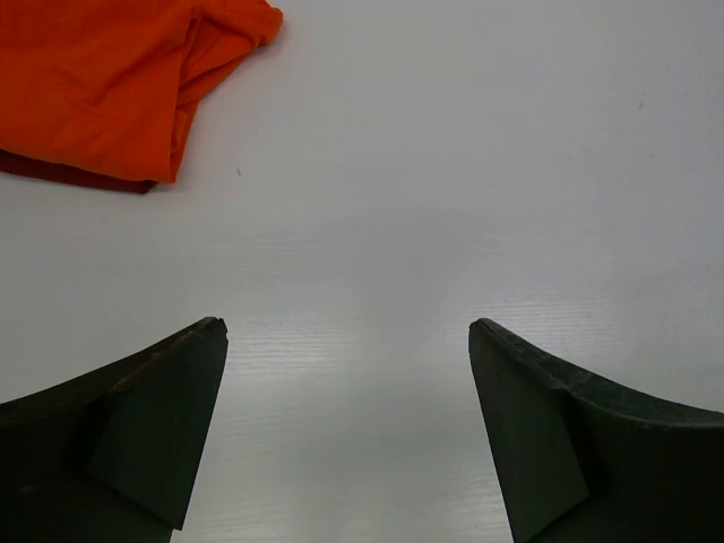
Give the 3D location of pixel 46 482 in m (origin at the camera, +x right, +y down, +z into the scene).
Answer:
(-0.049, 0.031, 0.067)

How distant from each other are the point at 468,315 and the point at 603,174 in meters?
0.174

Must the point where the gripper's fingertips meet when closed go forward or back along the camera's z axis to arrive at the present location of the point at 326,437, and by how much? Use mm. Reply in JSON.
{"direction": "forward", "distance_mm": 178}

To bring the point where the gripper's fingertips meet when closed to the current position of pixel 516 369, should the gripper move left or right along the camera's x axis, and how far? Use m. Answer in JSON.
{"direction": "right", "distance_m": 0.042}

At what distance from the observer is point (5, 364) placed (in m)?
0.329

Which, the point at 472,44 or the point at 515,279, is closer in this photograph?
the point at 515,279

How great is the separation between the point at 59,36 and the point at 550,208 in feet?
1.326

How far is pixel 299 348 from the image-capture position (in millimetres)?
340

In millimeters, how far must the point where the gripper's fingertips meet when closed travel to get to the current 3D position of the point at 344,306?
199

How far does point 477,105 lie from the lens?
0.390 m

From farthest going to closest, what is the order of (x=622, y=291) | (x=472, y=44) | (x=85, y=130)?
1. (x=472, y=44)
2. (x=622, y=291)
3. (x=85, y=130)

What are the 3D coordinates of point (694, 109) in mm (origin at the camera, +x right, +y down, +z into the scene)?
(298, -153, 397)

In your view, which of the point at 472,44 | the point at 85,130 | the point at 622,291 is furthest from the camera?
the point at 472,44

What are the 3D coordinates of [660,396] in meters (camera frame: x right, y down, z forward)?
(0.230, 0.093, 0.342)

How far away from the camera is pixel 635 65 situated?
15.94 inches

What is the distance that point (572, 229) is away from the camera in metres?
0.369

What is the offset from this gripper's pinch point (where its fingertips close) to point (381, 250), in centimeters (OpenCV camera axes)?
(1.9, -3.8, 20.9)

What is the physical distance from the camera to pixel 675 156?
0.386m

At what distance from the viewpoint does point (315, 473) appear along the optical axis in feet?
1.055

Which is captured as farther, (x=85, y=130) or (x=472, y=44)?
(x=472, y=44)

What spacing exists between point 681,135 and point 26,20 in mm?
536

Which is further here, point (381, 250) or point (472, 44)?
point (472, 44)

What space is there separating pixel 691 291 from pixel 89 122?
0.490m

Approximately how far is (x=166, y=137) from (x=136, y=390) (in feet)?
0.964

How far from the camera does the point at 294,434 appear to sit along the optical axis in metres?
0.327

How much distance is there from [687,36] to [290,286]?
0.436m

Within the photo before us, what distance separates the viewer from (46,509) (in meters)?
0.068
